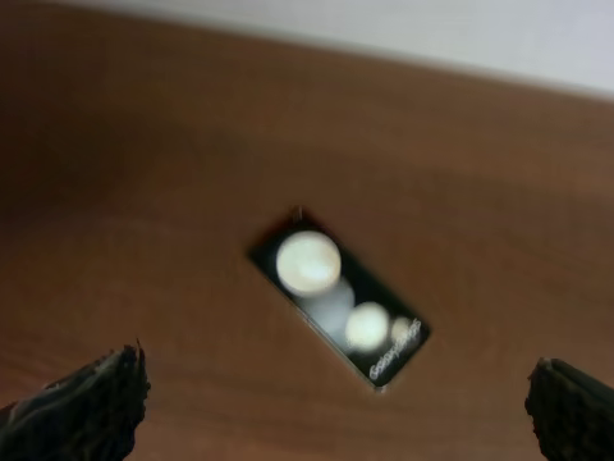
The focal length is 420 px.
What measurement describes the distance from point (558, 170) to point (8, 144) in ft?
1.83

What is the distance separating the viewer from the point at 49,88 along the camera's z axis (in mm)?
464

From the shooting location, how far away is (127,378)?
92mm

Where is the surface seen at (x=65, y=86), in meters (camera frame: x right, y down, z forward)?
(-0.255, -0.153, 0.465)

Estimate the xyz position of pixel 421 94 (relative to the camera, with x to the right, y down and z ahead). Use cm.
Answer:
(13.0, -15.4, 46.0)

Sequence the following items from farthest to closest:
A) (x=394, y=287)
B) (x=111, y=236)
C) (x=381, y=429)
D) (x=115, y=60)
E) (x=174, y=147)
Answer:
(x=115, y=60), (x=174, y=147), (x=111, y=236), (x=394, y=287), (x=381, y=429)

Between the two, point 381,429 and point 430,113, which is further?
point 430,113

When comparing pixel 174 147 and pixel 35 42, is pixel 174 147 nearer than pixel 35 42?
Yes

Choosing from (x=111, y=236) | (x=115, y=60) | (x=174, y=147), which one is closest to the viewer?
(x=111, y=236)

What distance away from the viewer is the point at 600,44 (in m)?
0.41

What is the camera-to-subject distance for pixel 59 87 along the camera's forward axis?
0.47 meters

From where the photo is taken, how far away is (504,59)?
459 millimetres

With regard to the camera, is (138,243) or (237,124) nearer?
(138,243)

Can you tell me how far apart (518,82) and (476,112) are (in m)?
0.08

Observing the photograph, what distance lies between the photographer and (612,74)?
442 mm

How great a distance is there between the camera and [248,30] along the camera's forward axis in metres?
0.50

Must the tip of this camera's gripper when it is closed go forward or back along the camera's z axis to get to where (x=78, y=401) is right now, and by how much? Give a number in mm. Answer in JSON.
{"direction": "back", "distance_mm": 19}

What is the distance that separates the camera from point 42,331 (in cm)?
35.5

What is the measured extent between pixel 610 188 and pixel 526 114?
4.73 inches

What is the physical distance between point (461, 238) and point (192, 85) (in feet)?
1.07

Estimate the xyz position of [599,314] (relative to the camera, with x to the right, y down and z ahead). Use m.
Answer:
(0.264, 0.076, 0.349)

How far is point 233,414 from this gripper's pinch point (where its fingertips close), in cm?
26.1

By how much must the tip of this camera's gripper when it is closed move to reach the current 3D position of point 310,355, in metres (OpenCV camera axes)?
(-0.005, 0.068, 0.247)

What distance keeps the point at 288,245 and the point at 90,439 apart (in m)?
0.30

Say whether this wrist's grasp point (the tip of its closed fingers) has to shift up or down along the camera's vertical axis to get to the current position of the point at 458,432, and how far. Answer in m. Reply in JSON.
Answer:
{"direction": "down", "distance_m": 0.124}

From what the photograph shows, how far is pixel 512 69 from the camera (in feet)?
1.54

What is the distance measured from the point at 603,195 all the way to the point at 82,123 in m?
0.54
